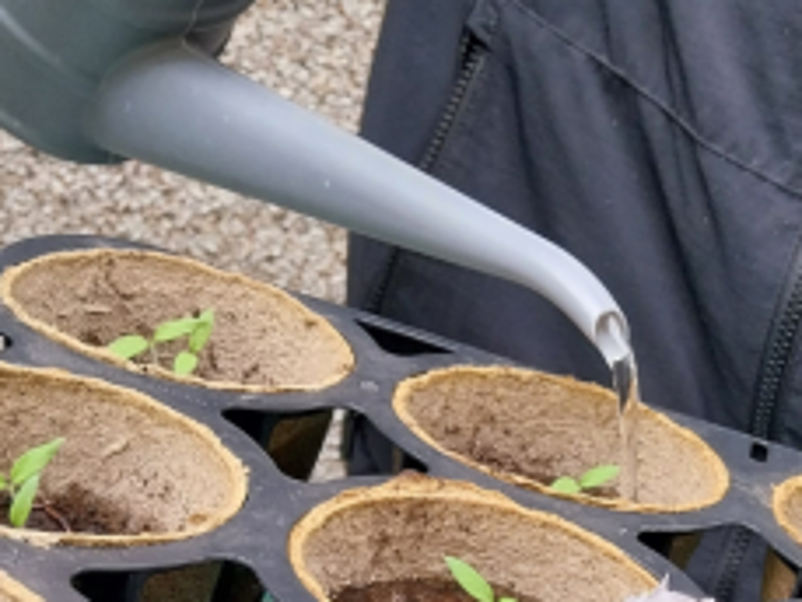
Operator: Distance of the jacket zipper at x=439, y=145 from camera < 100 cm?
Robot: yes
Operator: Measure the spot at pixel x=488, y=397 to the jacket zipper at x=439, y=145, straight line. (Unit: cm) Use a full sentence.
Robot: A straight line from the spot at pixel x=488, y=397 to the jacket zipper at x=439, y=145 would be 6.8 cm long.
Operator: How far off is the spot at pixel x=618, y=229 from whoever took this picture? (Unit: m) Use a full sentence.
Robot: The estimated depth of the spot at pixel x=618, y=229 from the camera is 0.553 m.
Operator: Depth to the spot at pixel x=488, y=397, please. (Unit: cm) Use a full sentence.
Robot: From the viewpoint of this photo, the spot at pixel x=488, y=397 is 52.8 cm away.
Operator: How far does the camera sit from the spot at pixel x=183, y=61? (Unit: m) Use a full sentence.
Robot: From the viewpoint of this photo, the spot at pixel x=183, y=61 is 0.434 m away.
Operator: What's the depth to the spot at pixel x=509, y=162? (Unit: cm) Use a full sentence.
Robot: The spot at pixel x=509, y=162 lies at roughly 56.0 cm from the camera.
